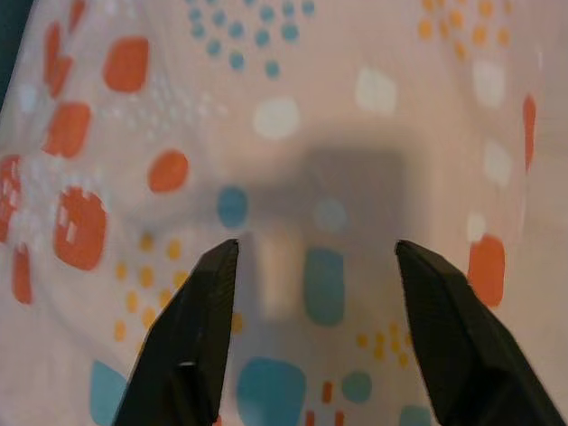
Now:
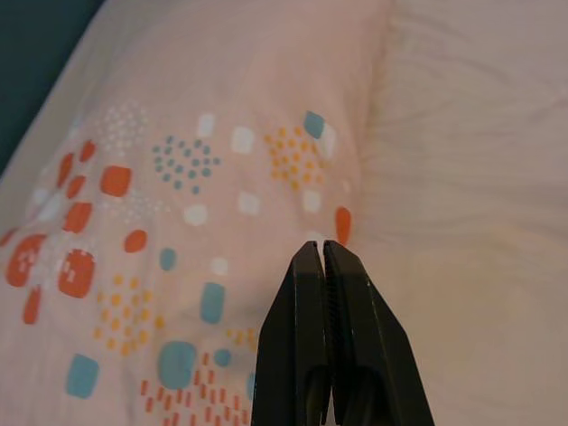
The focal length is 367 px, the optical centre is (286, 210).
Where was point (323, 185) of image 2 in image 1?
[508, 53]
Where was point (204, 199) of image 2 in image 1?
[290, 87]
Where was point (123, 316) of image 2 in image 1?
[161, 306]
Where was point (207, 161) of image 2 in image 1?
[289, 9]
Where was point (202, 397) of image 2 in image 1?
out of view
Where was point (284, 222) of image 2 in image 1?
[445, 128]
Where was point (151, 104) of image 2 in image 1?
out of view
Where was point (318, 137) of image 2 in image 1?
out of view
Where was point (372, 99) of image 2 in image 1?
out of view
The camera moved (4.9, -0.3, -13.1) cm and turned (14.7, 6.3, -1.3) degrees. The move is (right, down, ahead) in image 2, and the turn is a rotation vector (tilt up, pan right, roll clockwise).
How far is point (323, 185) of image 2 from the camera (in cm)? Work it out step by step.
Match in image 1: (508, 53)
Lens distortion: small
Corrected for the turn = (508, 53) rotated by (-14.7, -6.3, 1.3) degrees = (446, 165)
Parallax in x = 446 - 323 = 123 px
Pixels from centre = 446 - 286 = 160 px
Depth = (focal length * move right - pixels from centre * move ahead) / parallax = (367 * 4.9 - 160 * (-13.1)) / 123 = (1798.3 - (-2096)) / 123 = 3894.3 / 123 = 31.7 cm
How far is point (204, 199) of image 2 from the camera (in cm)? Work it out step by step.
Match in image 1: (290, 87)
Lens distortion: small
Corrected for the turn = (290, 87) rotated by (-14.7, -6.3, 1.3) degrees = (252, 185)
Parallax in x = 252 - 204 = 48 px
Pixels from centre = 252 - 286 = -34 px
Depth = (focal length * move right - pixels from centre * move ahead) / parallax = (367 * 4.9 - (-34) * (-13.1)) / 48 = (1798.3 - 445.4) / 48 = 1352.9 / 48 = 28.2 cm
